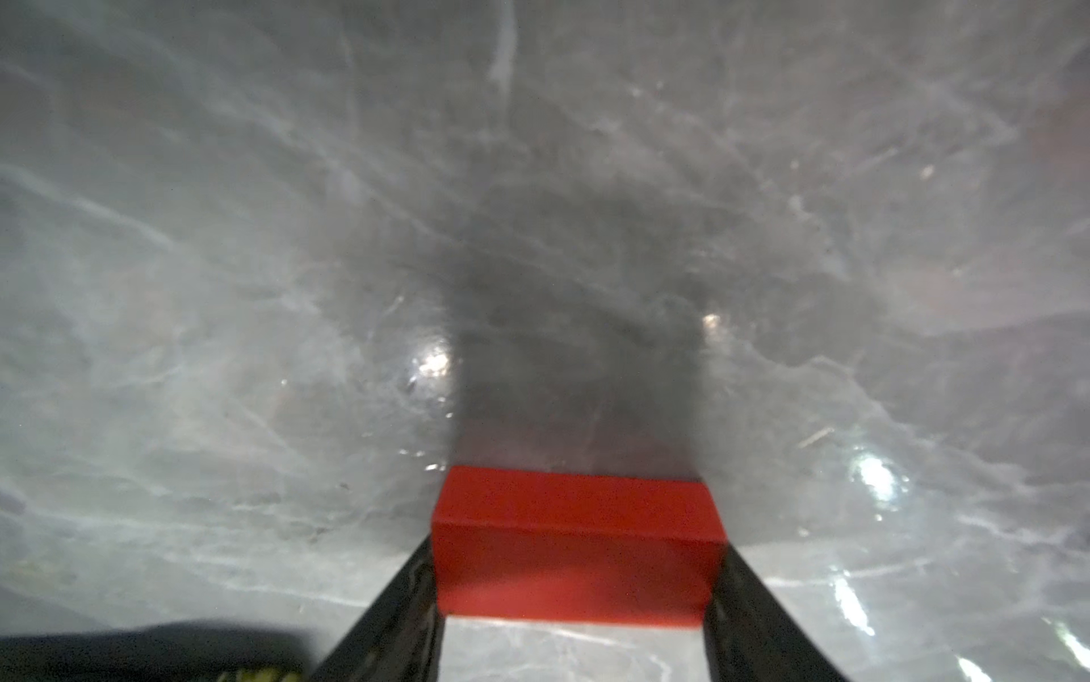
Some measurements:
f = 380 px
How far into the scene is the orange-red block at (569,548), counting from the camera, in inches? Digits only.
3.1

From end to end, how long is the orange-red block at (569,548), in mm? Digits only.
60

